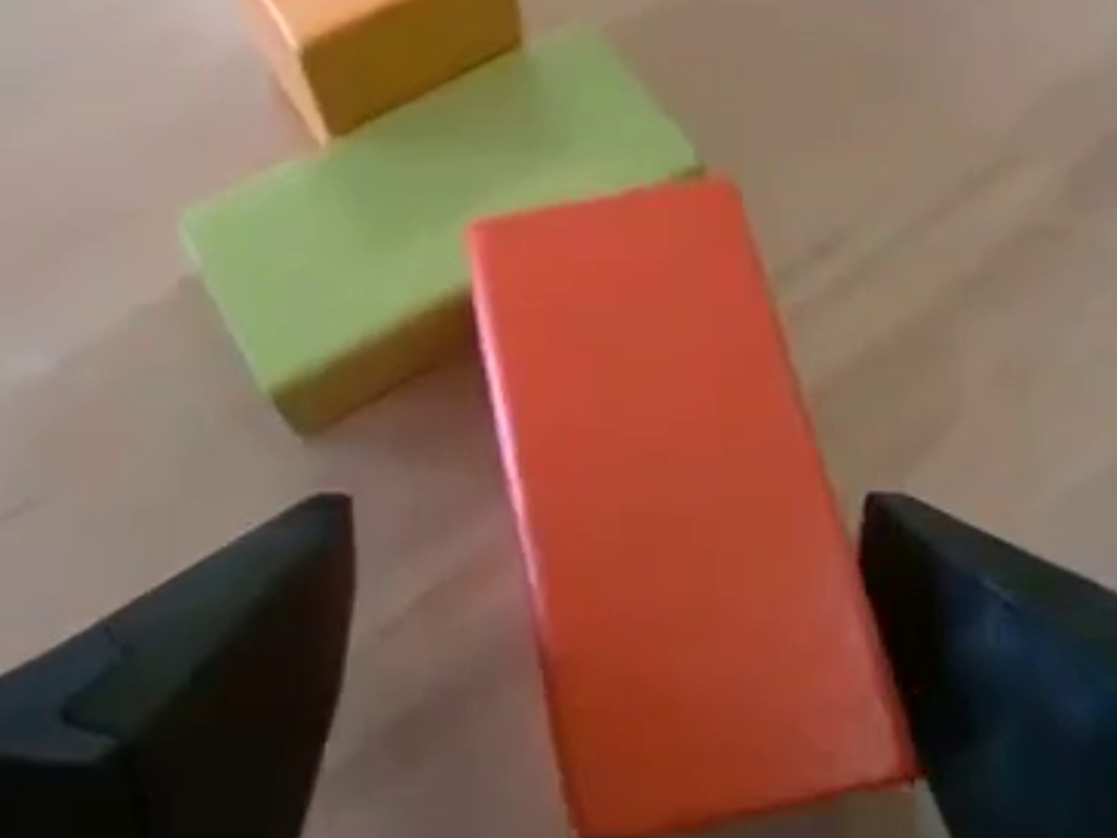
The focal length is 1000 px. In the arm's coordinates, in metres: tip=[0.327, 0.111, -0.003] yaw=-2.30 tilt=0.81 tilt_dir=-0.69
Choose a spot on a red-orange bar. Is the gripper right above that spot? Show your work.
Red-orange bar: at (682, 492)
Going straight down, the gripper lands at: (620, 544)
Gap right in the image ≈ 0.005 m
Gap up in the image ≈ 0.000 m
Image right, in the arm's axes = (cos(yaw), sin(yaw)) = (cos(-2.30), sin(-2.30)) = (-0.666, -0.746)
Image up, in the arm's axes = (-sin(yaw), cos(yaw)) = (0.746, -0.666)
Move = gap right × image right + gap up × image up = 0.005 × (-0.666, -0.746) + 0.000 × (0.746, -0.666) = (-0.003, -0.004) m
Target = tip + move = (0.327, 0.111) + (-0.003, -0.004) = (0.324, 0.107) m
Distance to move = √((-0.003)² + (-0.004)²) = 0.005 m
Lined up (within 0.02 m)? 0.005 < 0.02, so yes
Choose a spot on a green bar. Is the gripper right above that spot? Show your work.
Green bar: at (385, 225)
Going straight down, the gripper lands at: (620, 544)
Gap right in the image ≈ -0.029 m
Gap up in the image ≈ 0.041 m
Image right, in the arm's axes = (cos(yaw), sin(yaw)) = (cos(-2.30), sin(-2.30)) = (-0.666, -0.746)
Image up, in the arm's axes = (-sin(yaw), cos(yaw)) = (0.746, -0.666)
Move = gap right × image right + gap up × image up = -0.029 × (-0.666, -0.746) + 0.041 × (0.746, -0.666) = (0.050, -0.006) m
Target = tip + move = (0.327, 0.111) + (0.050, -0.006) = (0.377, 0.105) m
Distance to move = √(0.050² + (-0.006)²) = 0.050 m
Lined up (within 0.02 m)? 0.050 ≥ 0.02, so no
